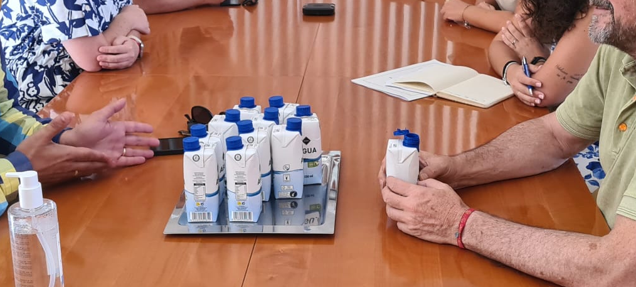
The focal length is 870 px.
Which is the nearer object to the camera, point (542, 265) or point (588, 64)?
point (542, 265)

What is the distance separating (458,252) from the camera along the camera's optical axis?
1518 millimetres

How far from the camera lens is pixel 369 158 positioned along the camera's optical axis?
1919 mm

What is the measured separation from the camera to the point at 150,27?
3.23 metres

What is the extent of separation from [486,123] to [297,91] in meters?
0.53

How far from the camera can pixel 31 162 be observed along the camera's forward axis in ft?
5.66

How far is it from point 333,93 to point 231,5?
1.31 meters

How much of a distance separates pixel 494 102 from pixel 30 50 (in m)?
1.48

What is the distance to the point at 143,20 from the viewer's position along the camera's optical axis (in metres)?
2.93

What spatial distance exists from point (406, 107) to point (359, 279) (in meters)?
0.92

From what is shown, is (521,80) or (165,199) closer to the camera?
(165,199)

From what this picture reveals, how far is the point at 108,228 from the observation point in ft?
5.25

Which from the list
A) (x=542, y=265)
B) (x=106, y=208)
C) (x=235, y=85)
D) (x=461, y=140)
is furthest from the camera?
(x=235, y=85)

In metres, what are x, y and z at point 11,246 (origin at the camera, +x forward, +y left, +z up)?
(1.38, 0.48, -0.16)

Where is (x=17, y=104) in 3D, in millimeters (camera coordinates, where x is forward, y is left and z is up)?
(2161, 742, 97)

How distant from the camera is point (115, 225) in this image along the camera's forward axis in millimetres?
1614

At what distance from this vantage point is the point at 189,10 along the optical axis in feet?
11.4

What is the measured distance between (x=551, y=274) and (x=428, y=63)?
1.33 m

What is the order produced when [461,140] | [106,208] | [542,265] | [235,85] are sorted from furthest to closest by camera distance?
[235,85], [461,140], [106,208], [542,265]

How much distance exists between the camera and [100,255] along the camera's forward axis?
1503 millimetres

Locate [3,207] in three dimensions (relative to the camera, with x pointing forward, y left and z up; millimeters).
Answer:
(1620, 579, -117)

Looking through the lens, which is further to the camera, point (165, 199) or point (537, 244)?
point (165, 199)

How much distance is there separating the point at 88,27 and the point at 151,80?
0.30m
